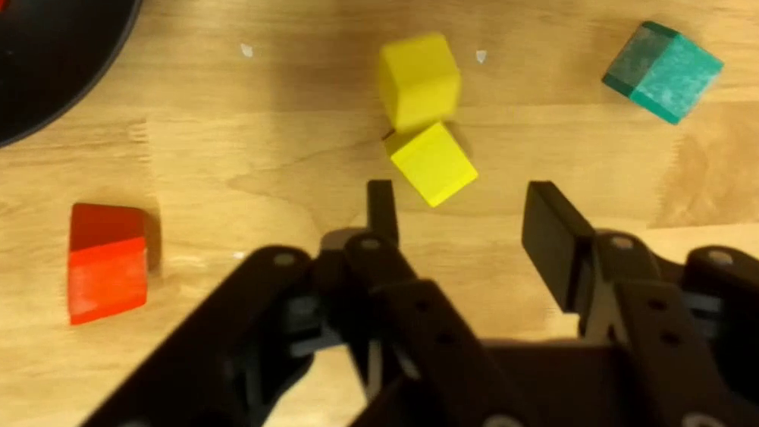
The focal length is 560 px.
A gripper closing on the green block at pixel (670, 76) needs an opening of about 4 cm.
